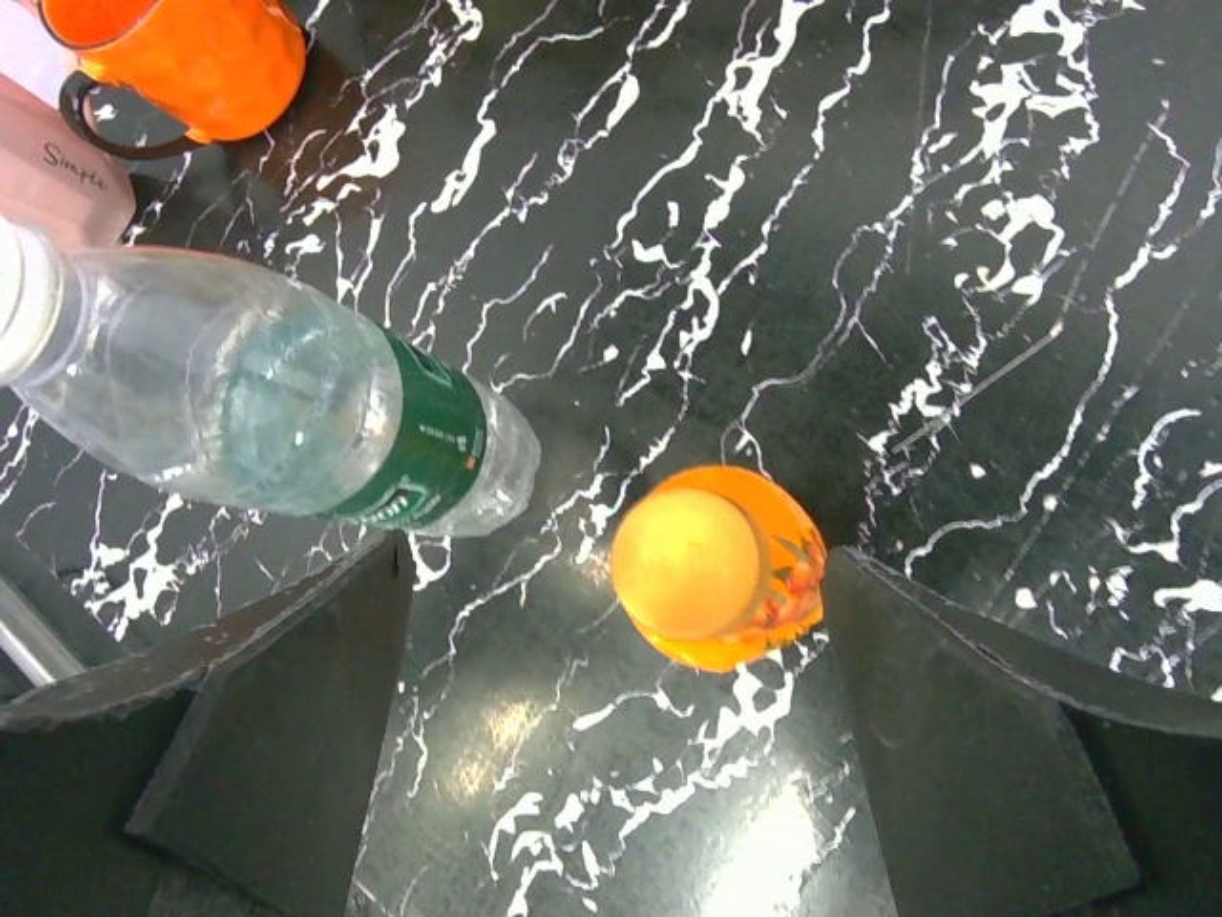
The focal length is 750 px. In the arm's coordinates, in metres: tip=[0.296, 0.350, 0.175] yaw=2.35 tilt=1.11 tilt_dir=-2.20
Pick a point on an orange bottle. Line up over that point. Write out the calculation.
Orange bottle: pixel (718, 558)
Spot straight below the gripper: (660, 576)
Gap right in the image ≈ 0.014 m
Gap up in the image ≈ 0.004 m
Image right, in the arm's axes = (cos(yaw), sin(yaw)) = (cos(2.35), sin(2.35)) = (-0.703, 0.711)
Image up, in the arm's axes = (-sin(yaw), cos(yaw)) = (-0.711, -0.703)
Move = gap right × image right + gap up × image up = 0.014 × (-0.703, 0.711) + 0.004 × (-0.711, -0.703) = (-0.013, 0.007) m
Goal = tip + move = (0.296, 0.350) + (-0.013, 0.007) = (0.283, 0.357) m
Length of the move = √((-0.013)² + 0.007²) = 0.015 m
Lined up before moving (within 0.02 m)? 0.015 < 0.02, so yes
